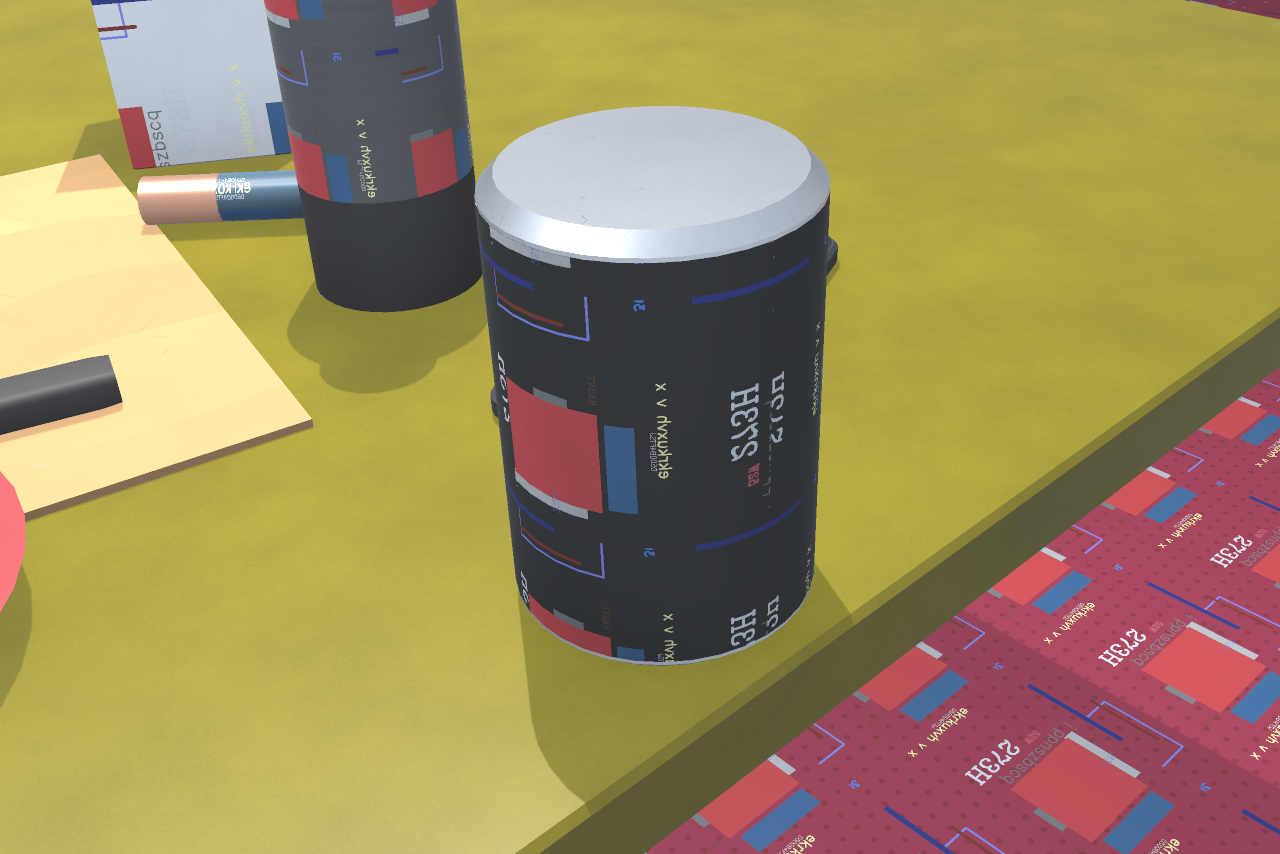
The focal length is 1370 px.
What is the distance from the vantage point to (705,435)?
279mm

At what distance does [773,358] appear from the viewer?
27.7 cm

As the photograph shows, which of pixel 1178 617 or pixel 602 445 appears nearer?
pixel 602 445

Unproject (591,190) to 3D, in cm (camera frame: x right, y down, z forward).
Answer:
(-1.0, -4.7, 27.3)

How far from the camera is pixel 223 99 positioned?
0.57m

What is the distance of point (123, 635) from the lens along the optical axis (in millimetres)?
333

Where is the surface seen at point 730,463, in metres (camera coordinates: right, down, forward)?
(0.019, 0.008, 0.285)

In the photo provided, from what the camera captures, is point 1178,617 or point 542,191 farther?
point 1178,617

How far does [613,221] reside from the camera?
261 millimetres

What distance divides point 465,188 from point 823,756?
2.682 ft

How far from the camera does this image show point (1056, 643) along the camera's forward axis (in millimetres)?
1273

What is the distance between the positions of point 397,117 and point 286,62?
0.04 metres

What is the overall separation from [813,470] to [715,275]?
6.8 centimetres

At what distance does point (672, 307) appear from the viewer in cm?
26.2

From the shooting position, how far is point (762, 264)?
0.865 feet

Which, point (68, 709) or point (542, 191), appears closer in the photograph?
point (542, 191)

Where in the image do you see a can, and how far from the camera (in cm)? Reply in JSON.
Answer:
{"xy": [658, 375], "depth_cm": 27.0}

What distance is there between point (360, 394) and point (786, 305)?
0.19 m
